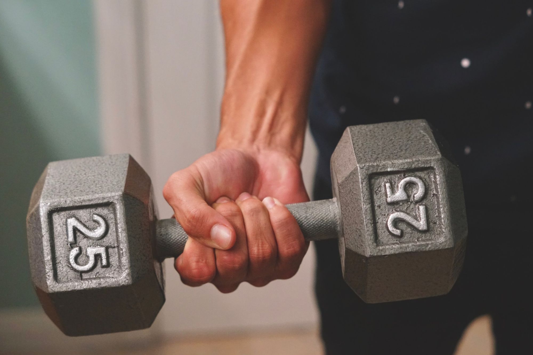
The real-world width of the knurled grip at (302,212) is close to 2.6 centimeters.
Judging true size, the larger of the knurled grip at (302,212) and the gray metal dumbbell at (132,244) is the gray metal dumbbell.
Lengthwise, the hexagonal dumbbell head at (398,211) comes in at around 11.2 centimeters.
